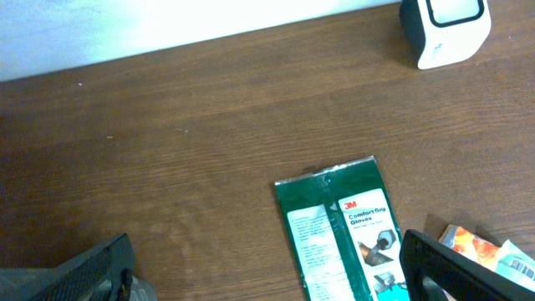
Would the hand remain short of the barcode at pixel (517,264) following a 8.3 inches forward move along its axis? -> no
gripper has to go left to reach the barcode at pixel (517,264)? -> no
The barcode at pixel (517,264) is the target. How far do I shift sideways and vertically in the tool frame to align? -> 11.1 inches to the right / 6.9 inches down
